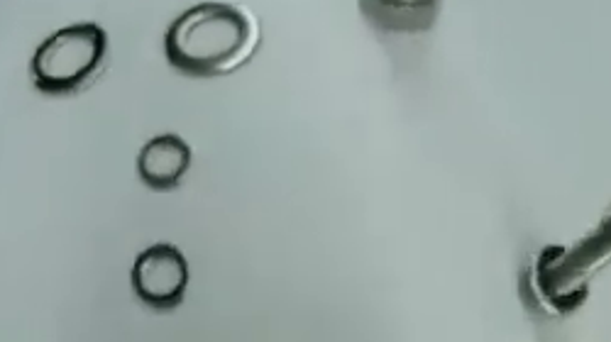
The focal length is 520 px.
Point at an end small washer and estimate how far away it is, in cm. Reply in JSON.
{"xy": [157, 255], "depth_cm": 14.9}
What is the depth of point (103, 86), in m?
0.178
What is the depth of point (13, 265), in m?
0.149
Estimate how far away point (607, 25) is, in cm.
18.7
